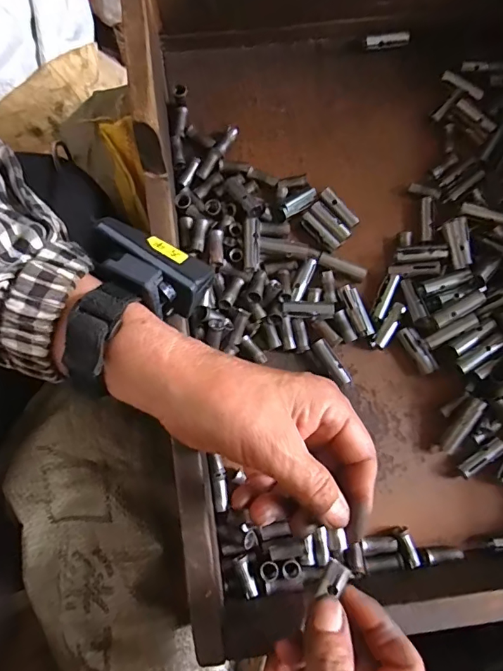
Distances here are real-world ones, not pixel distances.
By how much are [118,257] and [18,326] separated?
6.3cm

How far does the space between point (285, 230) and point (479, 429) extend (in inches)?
7.75

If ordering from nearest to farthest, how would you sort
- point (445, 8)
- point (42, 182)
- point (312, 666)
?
point (312, 666), point (42, 182), point (445, 8)

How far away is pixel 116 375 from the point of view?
0.778 ft

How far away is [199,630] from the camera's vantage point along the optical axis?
258mm

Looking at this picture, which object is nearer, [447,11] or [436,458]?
[436,458]

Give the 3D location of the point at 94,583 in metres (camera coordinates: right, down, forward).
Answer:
(-0.106, 0.168, 0.311)

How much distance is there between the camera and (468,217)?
0.345 metres

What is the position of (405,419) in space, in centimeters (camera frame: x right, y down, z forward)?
(11.3, 6.1, 33.5)

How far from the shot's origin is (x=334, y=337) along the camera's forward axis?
1.106ft

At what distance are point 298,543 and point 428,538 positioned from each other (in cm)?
9.5

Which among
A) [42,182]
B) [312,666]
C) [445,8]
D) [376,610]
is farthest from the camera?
[445,8]

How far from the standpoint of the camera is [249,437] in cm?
21.4

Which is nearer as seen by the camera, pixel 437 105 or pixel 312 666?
pixel 312 666

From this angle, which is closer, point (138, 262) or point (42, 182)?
point (138, 262)

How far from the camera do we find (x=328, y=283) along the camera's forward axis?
0.343 meters

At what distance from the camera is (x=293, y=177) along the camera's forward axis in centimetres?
36.0

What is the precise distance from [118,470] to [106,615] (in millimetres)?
93

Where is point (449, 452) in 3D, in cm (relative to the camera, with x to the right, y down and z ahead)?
(13.8, 8.1, 31.9)

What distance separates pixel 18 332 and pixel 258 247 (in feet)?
0.559

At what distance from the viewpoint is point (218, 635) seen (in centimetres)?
26.0

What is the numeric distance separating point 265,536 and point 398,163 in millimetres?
304

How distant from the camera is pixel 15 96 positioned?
0.523 meters
